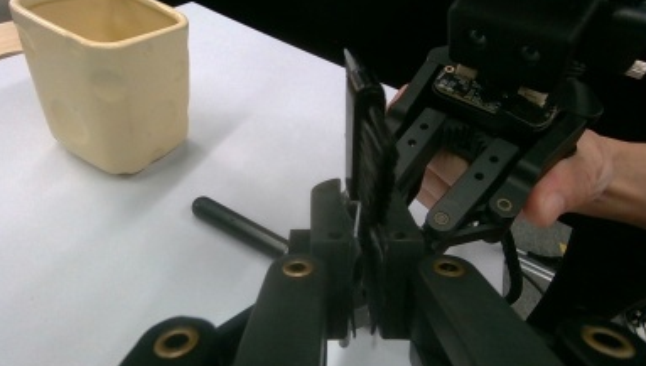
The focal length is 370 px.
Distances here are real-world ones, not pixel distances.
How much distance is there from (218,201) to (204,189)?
1.6 cm

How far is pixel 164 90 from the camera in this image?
255 mm

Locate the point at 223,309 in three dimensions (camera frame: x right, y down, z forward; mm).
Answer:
(-62, 78, 224)

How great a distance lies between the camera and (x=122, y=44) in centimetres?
20.8

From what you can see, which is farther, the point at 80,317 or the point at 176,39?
the point at 176,39

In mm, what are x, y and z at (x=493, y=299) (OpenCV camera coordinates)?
(29, 20, 62)

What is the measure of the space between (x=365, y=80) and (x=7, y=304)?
232mm

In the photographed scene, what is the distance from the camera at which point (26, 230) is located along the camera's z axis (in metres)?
0.226

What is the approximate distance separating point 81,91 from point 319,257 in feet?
0.711

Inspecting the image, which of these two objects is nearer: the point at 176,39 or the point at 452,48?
the point at 452,48

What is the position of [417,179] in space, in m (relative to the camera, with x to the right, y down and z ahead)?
(0.044, -0.001, 0.170)

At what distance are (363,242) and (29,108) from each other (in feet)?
1.118

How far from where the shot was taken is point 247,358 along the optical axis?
51 mm

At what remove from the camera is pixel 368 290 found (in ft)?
0.289

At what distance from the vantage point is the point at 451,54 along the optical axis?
15.3 cm

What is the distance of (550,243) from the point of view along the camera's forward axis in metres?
1.327

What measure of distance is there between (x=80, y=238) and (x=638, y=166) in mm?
346

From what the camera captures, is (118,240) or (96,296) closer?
(96,296)

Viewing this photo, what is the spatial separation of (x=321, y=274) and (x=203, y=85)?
36.8 centimetres

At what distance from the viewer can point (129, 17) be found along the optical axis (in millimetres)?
273

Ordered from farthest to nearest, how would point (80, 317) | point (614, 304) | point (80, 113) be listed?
1. point (614, 304)
2. point (80, 113)
3. point (80, 317)

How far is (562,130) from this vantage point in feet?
0.451

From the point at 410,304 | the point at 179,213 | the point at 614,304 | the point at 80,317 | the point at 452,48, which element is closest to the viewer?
the point at 410,304
